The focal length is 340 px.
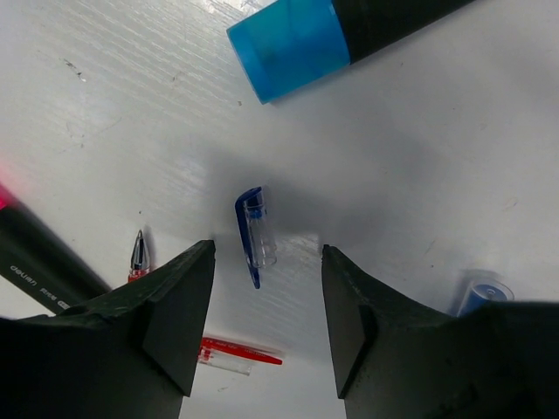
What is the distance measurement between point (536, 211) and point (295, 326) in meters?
0.121

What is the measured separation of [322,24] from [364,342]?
0.291 ft

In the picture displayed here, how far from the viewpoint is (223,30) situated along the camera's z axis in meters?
0.117

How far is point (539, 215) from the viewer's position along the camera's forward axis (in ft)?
0.474

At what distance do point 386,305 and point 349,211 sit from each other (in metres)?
0.070

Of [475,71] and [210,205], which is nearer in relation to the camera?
[475,71]

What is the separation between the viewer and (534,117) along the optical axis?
0.417 feet

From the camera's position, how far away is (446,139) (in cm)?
13.2

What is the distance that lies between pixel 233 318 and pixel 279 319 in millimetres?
23

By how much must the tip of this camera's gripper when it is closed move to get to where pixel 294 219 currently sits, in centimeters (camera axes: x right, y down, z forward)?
(1.3, -1.4, -0.1)

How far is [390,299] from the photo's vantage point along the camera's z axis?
85 millimetres

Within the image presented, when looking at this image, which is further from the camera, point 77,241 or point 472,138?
point 77,241

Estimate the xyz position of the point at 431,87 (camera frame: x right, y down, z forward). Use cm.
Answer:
(5.5, -4.5, 12.4)

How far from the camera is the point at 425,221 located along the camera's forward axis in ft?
0.483

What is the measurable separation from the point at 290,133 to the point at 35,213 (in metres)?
0.118

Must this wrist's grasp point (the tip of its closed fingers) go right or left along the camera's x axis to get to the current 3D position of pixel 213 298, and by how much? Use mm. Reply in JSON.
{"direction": "left", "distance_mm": 26}

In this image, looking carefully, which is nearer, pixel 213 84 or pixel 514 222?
pixel 213 84

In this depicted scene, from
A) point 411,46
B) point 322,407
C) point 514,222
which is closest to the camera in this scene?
point 411,46

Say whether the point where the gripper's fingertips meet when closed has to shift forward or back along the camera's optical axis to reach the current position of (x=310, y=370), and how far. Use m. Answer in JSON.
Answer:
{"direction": "forward", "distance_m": 0.041}

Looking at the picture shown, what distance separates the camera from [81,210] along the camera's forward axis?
5.89 inches

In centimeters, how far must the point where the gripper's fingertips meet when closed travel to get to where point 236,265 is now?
2.0

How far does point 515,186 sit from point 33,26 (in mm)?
191

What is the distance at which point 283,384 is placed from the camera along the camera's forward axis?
0.196 meters

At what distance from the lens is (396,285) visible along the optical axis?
6.41 inches

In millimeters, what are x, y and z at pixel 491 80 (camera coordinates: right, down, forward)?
(76, -47, 122)

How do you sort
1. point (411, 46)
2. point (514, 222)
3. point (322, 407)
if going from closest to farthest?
point (411, 46), point (514, 222), point (322, 407)

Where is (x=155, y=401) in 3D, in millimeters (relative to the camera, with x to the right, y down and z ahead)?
(-30, 46, 83)
